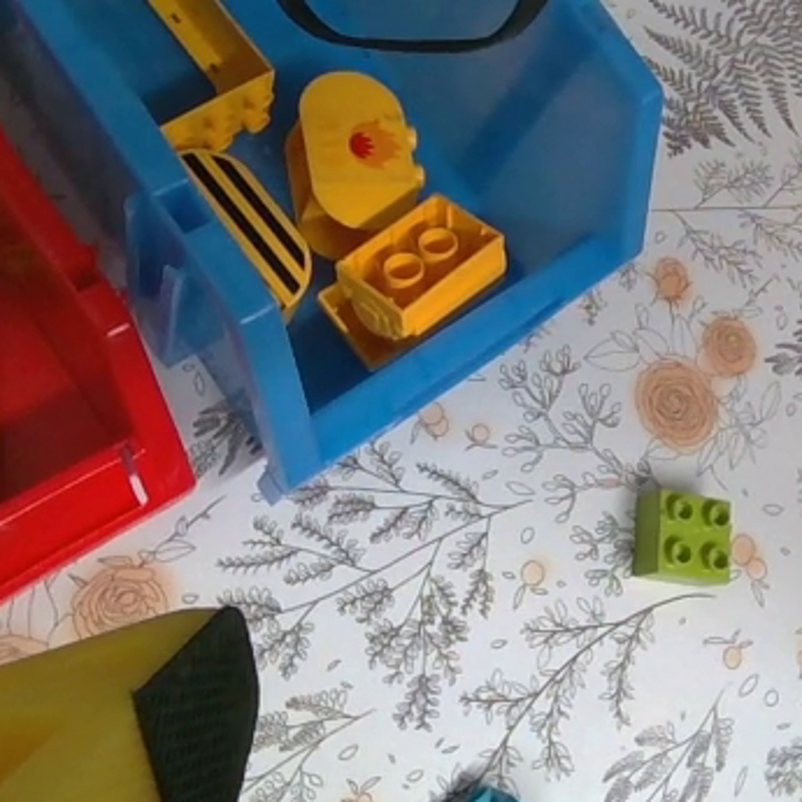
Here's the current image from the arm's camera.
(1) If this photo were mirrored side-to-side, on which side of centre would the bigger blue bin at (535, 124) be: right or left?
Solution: left
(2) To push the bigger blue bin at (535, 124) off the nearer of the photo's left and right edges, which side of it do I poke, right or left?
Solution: left
